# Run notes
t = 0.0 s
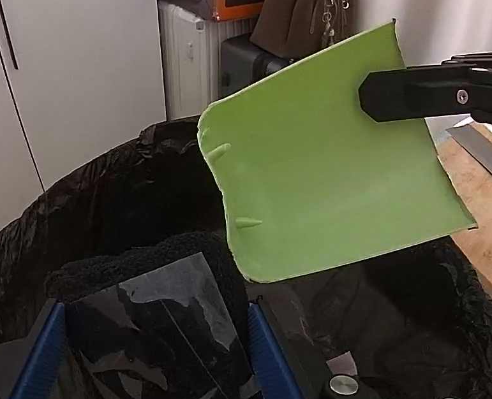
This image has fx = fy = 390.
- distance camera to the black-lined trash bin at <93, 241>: 222 mm.
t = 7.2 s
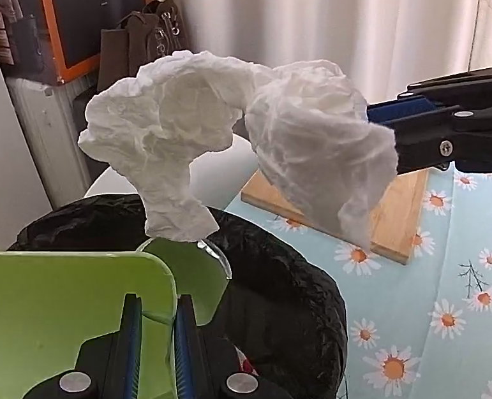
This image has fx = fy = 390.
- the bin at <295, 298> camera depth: 256 mm.
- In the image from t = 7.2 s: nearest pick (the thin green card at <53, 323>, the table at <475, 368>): The thin green card.
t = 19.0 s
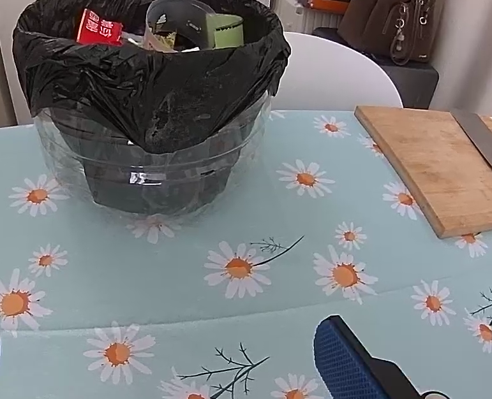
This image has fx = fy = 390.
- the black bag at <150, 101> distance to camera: 251 mm.
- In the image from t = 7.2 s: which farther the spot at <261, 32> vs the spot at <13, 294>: The spot at <261, 32>.
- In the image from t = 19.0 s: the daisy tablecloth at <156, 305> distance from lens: 316 mm.
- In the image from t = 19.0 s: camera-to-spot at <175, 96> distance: 258 mm.
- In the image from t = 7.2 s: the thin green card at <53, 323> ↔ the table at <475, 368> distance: 449 mm.
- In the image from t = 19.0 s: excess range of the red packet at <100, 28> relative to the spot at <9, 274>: 80 mm.
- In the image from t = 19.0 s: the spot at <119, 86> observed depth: 237 mm.
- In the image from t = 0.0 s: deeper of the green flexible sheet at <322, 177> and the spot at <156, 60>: The spot at <156, 60>.
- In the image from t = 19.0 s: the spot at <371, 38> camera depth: 1054 mm.
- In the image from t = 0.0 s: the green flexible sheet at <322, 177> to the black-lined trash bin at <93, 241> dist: 147 mm.
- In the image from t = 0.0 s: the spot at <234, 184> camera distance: 142 mm.
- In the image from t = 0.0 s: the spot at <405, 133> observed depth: 144 mm.
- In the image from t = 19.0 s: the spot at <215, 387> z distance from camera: 274 mm.
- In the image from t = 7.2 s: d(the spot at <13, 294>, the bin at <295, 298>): 185 mm.
